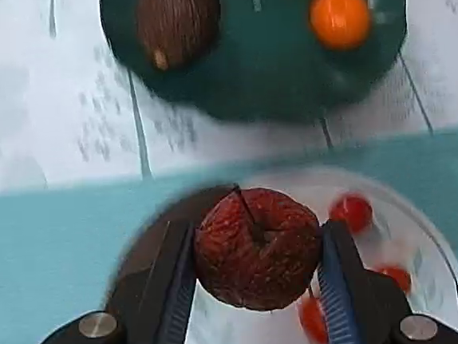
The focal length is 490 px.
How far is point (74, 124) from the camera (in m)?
0.336
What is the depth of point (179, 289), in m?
0.097
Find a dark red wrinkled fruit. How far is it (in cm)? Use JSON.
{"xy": [257, 249], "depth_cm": 10.5}
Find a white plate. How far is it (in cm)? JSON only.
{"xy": [444, 289], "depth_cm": 29.2}
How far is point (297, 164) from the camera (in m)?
0.331
